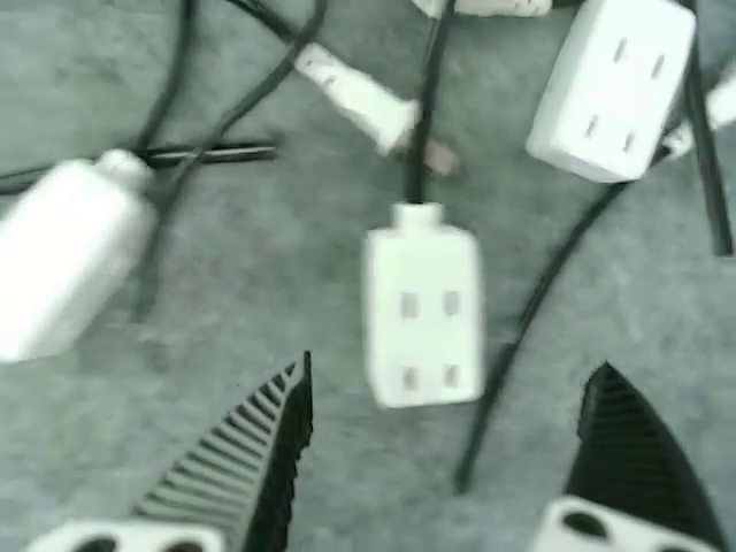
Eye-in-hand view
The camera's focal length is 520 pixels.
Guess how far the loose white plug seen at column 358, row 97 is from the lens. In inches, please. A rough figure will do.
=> 5 in
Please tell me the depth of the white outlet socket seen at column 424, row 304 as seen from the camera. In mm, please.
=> 139 mm
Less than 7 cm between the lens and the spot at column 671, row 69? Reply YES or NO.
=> NO
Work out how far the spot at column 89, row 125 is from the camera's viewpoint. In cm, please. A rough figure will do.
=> 14 cm
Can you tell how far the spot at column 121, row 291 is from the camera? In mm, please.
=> 150 mm
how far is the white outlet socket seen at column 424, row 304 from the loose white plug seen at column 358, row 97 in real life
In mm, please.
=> 58 mm
